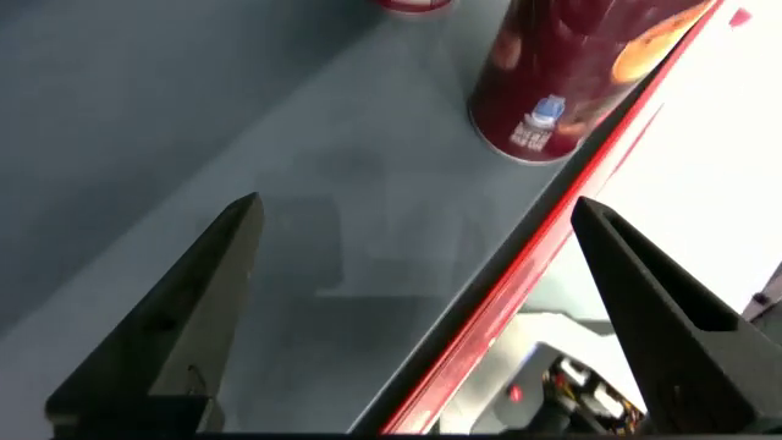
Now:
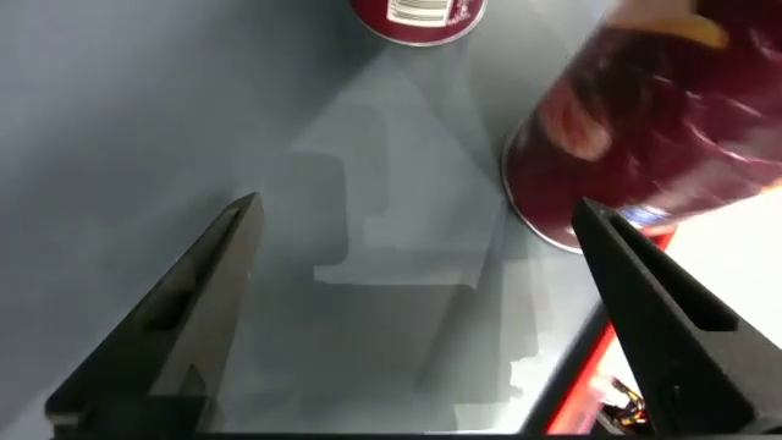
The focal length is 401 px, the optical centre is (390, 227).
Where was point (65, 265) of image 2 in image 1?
[144, 150]
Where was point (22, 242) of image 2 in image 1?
[115, 133]
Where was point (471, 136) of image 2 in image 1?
[449, 79]
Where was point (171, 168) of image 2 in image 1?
[224, 89]
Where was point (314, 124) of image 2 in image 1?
[331, 65]
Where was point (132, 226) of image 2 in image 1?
[194, 127]
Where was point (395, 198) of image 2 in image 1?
[389, 118]
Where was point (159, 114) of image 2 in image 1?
[217, 53]
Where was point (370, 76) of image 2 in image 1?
[375, 35]
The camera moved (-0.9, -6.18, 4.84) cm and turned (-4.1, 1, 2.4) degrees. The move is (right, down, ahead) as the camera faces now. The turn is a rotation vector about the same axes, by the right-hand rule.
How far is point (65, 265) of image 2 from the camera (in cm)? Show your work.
Match in image 1: (144, 150)
Lens distortion: small
Corrected for the turn = (144, 150) rotated by (4.1, -1, -2.4) degrees = (127, 130)
Parallax in y = 130 - 265 = -135 px
Pixels from centre = 130 - 227 = -97 px
Depth = (focal length · move down - pixels from centre · move ahead) / parallax = (401 · (-6.18) - (-97) · 4.84) / (-135) = (-2478.18 - (-469.48)) / (-135) = -2008.7 / (-135) = 14.9 cm
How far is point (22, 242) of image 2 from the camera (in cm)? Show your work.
Match in image 1: (115, 133)
Lens distortion: small
Corrected for the turn = (115, 133) rotated by (4.1, -1, -2.4) degrees = (95, 113)
Parallax in y = 113 - 242 = -129 px
Pixels from centre = 113 - 227 = -114 px
Depth = (focal length · move down - pixels from centre · move ahead) / parallax = (401 · (-6.18) - (-114) · 4.84) / (-129) = (-2478.18 - (-551.76)) / (-129) = -1926.42 / (-129) = 14.9 cm
